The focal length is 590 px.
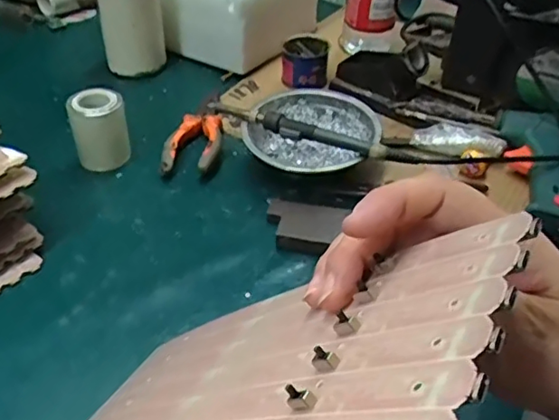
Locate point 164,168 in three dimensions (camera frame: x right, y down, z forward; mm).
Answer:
(-107, -38, 550)

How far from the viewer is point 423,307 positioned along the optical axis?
0.20 m

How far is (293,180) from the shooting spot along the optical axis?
1.778ft

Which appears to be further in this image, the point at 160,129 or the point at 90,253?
the point at 160,129

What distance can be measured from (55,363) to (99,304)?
0.05 metres

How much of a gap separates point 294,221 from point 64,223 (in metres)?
0.19

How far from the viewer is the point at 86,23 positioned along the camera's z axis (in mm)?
799

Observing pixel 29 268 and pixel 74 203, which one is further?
pixel 74 203

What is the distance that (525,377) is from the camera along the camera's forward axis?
23.9 centimetres

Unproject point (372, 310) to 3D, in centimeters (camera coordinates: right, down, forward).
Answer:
(3.4, 3.7, 21.6)

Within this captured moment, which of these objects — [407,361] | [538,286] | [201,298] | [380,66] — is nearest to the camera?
[407,361]

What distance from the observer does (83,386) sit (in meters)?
0.39

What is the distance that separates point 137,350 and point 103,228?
0.14m

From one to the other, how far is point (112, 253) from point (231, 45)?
0.30 metres

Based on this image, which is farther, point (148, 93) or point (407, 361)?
point (148, 93)

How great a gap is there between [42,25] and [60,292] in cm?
46.7

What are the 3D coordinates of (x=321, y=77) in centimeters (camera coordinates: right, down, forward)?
(4.7, -14.9, 66.7)

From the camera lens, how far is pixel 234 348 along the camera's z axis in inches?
11.14

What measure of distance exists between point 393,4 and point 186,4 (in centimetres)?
23.4

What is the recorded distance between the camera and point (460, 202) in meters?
0.23

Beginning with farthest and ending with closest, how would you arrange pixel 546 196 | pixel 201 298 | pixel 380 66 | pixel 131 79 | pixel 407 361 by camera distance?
pixel 131 79 > pixel 380 66 > pixel 546 196 > pixel 201 298 > pixel 407 361

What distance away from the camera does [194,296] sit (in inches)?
17.65

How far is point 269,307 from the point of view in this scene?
30.1 centimetres
